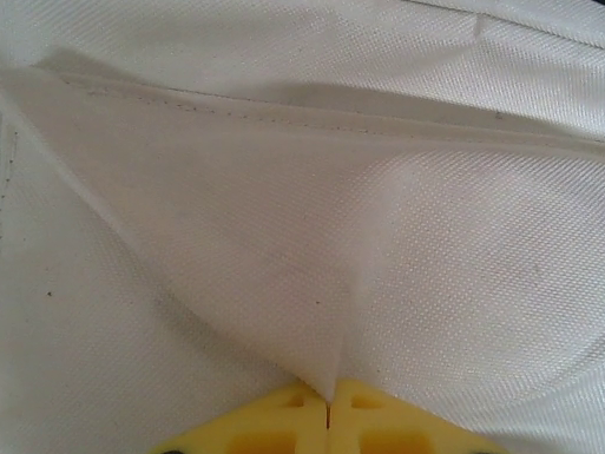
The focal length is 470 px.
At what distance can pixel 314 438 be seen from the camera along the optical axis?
6.8 cm

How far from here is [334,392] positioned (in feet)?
0.273

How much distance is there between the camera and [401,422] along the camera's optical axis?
7.2 centimetres

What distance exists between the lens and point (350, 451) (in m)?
0.065

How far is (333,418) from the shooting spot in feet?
0.243

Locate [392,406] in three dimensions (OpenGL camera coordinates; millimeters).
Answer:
(15, -30, -77)

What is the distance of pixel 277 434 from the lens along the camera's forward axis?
7.2 centimetres

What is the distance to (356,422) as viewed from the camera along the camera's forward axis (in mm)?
72

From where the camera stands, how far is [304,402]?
8.1 cm

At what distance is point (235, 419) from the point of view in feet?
0.244
